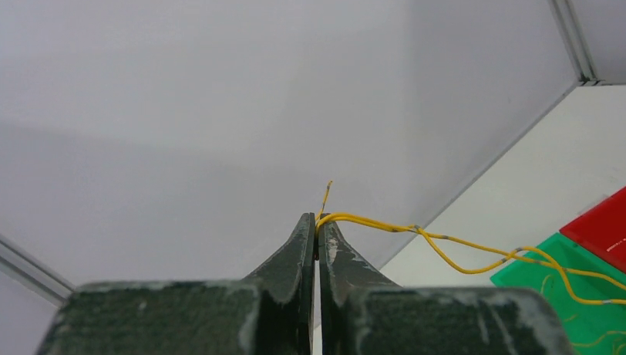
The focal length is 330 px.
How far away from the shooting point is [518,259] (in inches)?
18.85

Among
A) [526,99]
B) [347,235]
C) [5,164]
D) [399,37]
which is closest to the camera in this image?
[5,164]

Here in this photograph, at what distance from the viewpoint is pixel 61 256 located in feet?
2.02

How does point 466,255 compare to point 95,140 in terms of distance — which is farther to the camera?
point 466,255

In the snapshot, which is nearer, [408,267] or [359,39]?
[359,39]

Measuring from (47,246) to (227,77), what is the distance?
0.45m

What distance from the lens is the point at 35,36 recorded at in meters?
0.54

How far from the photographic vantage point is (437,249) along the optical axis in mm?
680

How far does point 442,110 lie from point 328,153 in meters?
0.29

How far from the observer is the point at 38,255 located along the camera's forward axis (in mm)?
606

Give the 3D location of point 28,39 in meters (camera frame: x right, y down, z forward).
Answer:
(-0.451, -0.219, 0.537)

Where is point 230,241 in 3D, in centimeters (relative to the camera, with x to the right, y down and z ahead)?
(-17.0, 13.2, 69.5)

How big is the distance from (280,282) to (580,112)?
0.91 meters

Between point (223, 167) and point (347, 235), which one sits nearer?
point (223, 167)

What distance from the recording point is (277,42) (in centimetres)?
63.3

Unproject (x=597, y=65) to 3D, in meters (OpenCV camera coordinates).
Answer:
(0.707, -0.277, 0.798)

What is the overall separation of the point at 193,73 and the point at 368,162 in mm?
394

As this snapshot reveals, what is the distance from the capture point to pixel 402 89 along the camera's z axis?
2.357 feet

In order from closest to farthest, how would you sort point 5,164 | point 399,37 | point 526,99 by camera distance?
point 5,164 → point 399,37 → point 526,99

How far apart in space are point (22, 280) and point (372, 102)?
0.72 m

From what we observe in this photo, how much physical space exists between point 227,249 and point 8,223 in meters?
0.37

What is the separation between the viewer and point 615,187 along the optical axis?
1.790ft

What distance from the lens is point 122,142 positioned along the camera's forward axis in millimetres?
603
